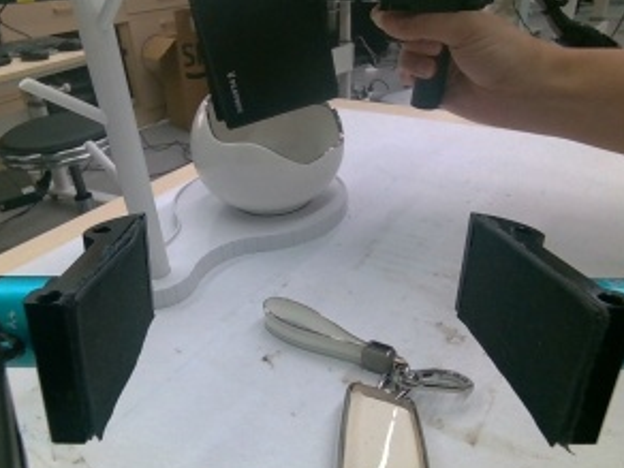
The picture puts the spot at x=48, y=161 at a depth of 1030 mm.
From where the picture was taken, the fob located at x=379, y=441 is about 219 mm away.
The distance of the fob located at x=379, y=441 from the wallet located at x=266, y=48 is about 253 mm.
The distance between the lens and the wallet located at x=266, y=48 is 317 mm.
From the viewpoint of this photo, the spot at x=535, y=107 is 352 mm away.
